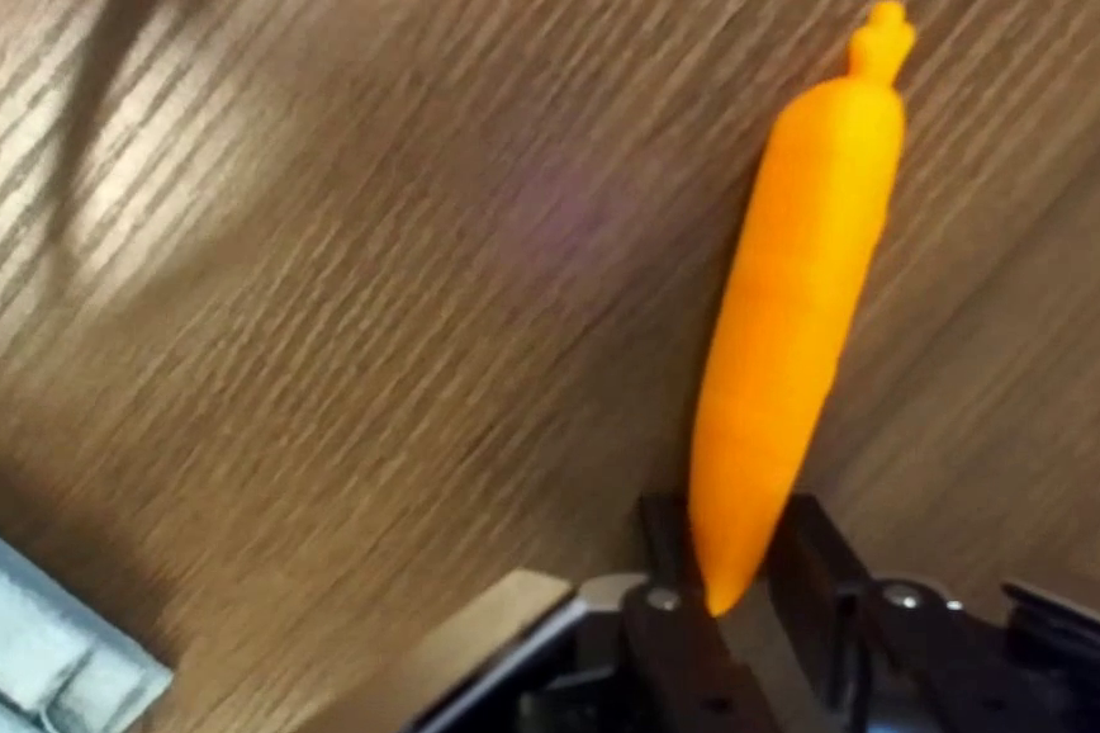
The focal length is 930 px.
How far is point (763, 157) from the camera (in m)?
0.160
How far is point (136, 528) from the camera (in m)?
0.172
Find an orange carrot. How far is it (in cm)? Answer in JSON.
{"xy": [785, 293], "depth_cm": 15.1}
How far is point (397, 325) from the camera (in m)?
0.165
